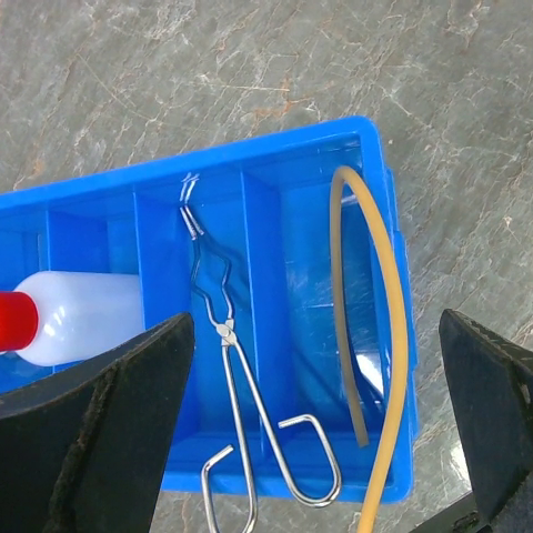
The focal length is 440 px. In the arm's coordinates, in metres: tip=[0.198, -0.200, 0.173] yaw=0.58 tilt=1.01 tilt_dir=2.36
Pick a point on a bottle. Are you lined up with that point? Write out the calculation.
Bottle: pixel (62, 317)
Where the gripper would land if lowered straight down: (391, 316)
Offset right in the picture ≈ -0.177 m
Offset up in the picture ≈ 0.001 m
Picture right, in the arm's axes = (cos(yaw), sin(yaw)) = (cos(0.58), sin(0.58)) = (0.836, 0.548)
Picture up, in the arm's axes = (-sin(yaw), cos(yaw)) = (-0.548, 0.836)
Move = offset right * picture right + offset up * picture up = -0.177 * (0.836, 0.548) + 0.001 * (-0.548, 0.836) = (-0.149, -0.096) m
Target = tip + move = (0.198, -0.200) + (-0.149, -0.096) = (0.049, -0.296) m
Length of the move = sqrt((-0.149)^2 + (-0.096)^2) = 0.177 m
Lined up (within 0.02 m)? 0.177 >= 0.02, so no
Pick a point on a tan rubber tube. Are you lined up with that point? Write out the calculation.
Tan rubber tube: pixel (343, 177)
Where the gripper would land if lowered straight down: (391, 316)
Offset right in the picture ≈ -0.012 m
Offset up in the picture ≈ 0.076 m
Picture right, in the arm's axes = (cos(yaw), sin(yaw)) = (cos(0.58), sin(0.58)) = (0.836, 0.548)
Picture up, in the arm's axes = (-sin(yaw), cos(yaw)) = (-0.548, 0.836)
Move = offset right * picture right + offset up * picture up = -0.012 * (0.836, 0.548) + 0.076 * (-0.548, 0.836) = (-0.052, 0.057) m
Target = tip + move = (0.198, -0.200) + (-0.052, 0.057) = (0.146, -0.143) m
Length of the move = sqrt((-0.052)^2 + 0.057^2) = 0.077 m
Lined up (within 0.02 m)? 0.077 >= 0.02, so no
